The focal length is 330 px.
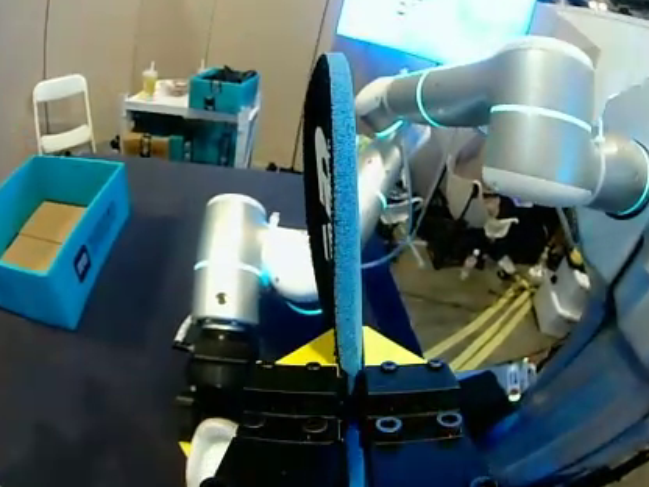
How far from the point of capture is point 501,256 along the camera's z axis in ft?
7.16

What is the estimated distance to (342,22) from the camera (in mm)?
1625

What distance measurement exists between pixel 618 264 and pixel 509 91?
34.8 centimetres

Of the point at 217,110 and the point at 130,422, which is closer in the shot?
the point at 130,422

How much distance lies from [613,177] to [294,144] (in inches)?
88.00

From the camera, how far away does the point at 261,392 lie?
3.26 inches

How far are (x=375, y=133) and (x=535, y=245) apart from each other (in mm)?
2196

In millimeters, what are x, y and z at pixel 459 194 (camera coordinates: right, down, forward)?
(827, -290, 1891)

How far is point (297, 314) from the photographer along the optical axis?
62.4cm

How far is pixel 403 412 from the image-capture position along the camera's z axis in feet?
0.25

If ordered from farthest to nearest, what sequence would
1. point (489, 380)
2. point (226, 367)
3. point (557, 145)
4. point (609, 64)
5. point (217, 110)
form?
point (609, 64) → point (217, 110) → point (489, 380) → point (226, 367) → point (557, 145)

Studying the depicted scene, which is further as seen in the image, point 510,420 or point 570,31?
point 570,31

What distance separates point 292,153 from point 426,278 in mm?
1311

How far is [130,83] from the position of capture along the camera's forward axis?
2.11m

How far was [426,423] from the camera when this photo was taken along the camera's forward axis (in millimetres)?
71

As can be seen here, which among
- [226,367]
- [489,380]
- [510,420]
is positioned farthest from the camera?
[489,380]

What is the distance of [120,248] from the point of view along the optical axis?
635 mm

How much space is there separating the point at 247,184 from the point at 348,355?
921mm

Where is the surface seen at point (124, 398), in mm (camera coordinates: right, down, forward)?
(-311, 248, 401)

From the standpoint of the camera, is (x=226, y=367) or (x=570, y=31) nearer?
(x=226, y=367)

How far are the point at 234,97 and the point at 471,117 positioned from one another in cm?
143.3

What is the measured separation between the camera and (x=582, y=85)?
23.0cm

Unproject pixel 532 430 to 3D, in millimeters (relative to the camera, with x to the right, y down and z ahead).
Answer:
(465, 459, 568)
